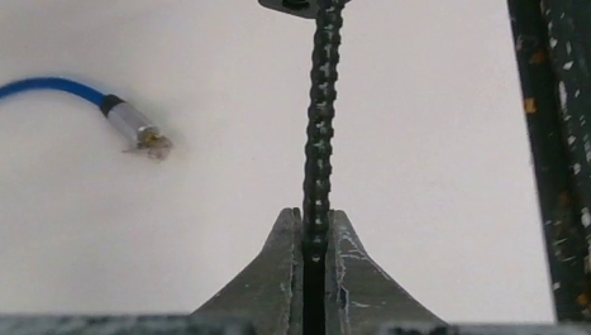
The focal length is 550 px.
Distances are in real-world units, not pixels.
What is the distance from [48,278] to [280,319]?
0.518m

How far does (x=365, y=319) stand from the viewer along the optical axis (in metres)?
0.077

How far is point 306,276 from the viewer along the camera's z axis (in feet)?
0.316

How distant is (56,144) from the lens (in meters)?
0.532

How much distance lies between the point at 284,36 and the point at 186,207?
0.535 feet

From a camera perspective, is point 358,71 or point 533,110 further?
point 358,71

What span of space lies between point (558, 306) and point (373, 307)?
0.997ft

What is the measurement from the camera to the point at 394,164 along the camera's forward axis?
14.97 inches

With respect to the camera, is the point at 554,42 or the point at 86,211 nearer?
the point at 554,42

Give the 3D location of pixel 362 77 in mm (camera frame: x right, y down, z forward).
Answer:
(49, -65, 392)

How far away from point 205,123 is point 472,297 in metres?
0.247

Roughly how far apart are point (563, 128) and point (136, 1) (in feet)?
1.217

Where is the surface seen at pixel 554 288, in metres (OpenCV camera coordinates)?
(0.164, 0.077, 0.337)

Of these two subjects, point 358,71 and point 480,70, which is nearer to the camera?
point 480,70

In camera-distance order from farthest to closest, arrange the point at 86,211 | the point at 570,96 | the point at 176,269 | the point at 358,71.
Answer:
the point at 86,211
the point at 176,269
the point at 358,71
the point at 570,96

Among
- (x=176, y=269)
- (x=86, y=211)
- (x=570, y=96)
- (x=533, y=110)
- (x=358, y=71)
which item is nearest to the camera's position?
(x=570, y=96)

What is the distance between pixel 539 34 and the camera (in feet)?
1.141

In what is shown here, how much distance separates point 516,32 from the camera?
35.5 centimetres

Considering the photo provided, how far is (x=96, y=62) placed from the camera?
511 millimetres

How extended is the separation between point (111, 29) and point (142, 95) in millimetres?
74

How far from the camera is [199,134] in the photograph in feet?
1.495

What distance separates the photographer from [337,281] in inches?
3.69

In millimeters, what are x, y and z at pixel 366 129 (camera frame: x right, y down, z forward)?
(52, -28, 390)
